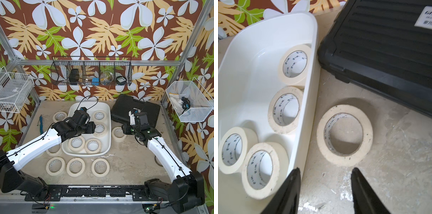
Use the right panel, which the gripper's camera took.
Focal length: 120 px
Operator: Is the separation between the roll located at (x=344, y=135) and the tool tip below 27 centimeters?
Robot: Yes
